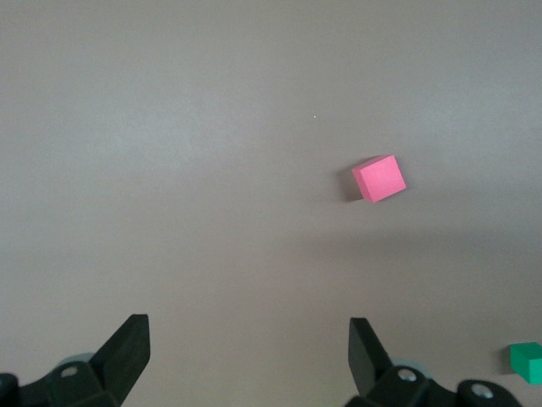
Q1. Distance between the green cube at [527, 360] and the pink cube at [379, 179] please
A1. About 43.4 cm.

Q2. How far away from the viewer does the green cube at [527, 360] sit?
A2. About 60.3 cm.

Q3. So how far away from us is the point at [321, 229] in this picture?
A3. About 62.3 cm.

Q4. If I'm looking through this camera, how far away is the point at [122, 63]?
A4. About 59.1 cm.

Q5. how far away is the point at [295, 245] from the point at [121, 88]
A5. About 41.8 cm.

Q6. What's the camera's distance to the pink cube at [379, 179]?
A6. About 55.0 cm.

